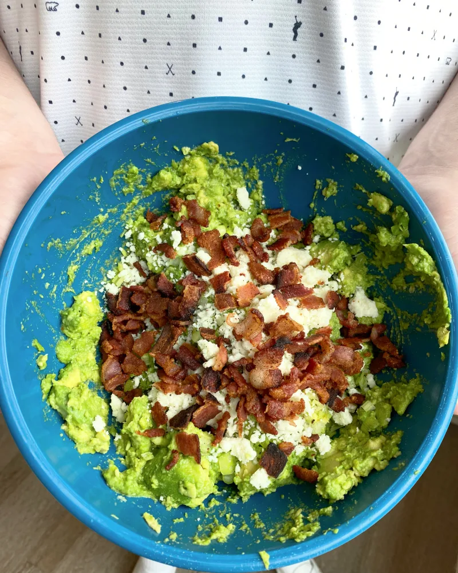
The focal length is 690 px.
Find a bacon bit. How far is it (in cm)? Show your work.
Position in the image: (284, 409)
Edge pixels: (265, 411), (305, 406)
Size in pixels = √((305 − 265)² + (411 − 406)²) = 40 px
Actual size ≈ 2.1 cm
Depth = focal length × actual size ÷ size in pixels = 690 × 2.1 ÷ 40 = 36.2 cm
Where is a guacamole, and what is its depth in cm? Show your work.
Position in the image: (239, 346)
Edge pixels: (64, 429), (428, 256)
Size in pixels = √((428 − 64)² + (429 − 256)²) = 403 px
Actual size ≈ 22.2 cm
Depth = focal length × actual size ÷ size in pixels = 690 × 22.2 ÷ 403 = 38.0 cm
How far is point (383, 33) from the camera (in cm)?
36.9
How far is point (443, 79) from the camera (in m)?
0.412
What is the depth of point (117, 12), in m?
0.364
